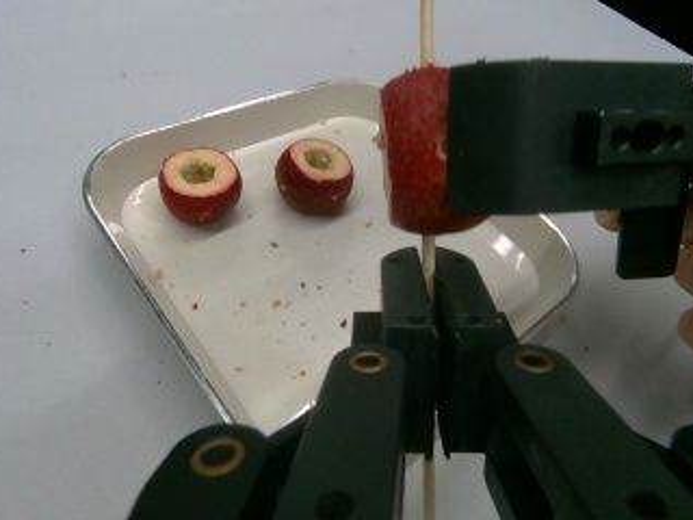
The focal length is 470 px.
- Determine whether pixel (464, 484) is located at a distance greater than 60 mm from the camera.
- yes
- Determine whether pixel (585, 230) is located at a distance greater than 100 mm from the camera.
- yes
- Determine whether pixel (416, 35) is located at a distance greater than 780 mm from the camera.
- no
